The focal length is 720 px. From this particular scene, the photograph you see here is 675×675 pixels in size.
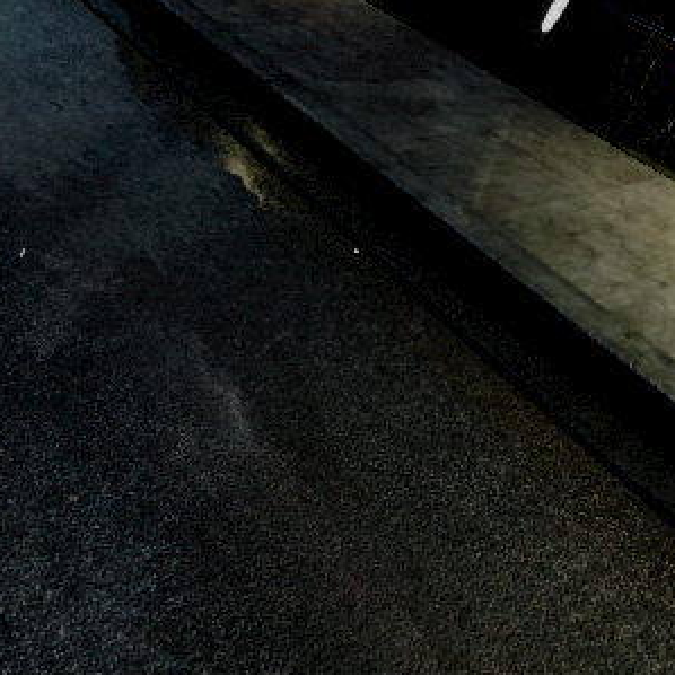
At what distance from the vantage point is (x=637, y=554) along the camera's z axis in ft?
10.2

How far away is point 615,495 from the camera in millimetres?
3354

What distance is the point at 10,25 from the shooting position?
5669 millimetres

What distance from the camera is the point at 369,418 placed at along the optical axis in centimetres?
332

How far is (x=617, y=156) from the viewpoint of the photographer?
6162 mm

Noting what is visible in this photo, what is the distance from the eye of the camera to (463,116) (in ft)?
19.6

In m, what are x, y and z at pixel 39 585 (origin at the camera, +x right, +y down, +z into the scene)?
(-0.95, 0.78, 2.37)

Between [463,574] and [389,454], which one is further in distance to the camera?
[389,454]

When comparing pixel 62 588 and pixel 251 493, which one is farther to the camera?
pixel 251 493

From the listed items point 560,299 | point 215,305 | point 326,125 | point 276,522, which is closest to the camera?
point 276,522

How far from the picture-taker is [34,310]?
329 centimetres

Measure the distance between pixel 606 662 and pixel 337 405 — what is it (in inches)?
56.8

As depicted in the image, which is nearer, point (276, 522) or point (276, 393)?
point (276, 522)

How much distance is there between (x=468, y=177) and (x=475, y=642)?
329cm

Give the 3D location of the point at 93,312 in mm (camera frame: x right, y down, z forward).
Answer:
(-1141, -129, 3381)

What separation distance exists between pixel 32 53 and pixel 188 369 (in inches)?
140

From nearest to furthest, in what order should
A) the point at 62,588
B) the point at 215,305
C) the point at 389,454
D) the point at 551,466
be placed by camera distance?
the point at 62,588
the point at 389,454
the point at 551,466
the point at 215,305

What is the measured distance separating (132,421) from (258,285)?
1.18 meters

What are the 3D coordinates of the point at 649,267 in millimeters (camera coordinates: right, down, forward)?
(2012, -468, 4643)

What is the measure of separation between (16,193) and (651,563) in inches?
143

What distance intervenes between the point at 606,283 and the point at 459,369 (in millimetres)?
1234

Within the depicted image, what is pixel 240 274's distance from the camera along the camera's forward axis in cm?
390

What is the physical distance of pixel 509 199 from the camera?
16.1 ft
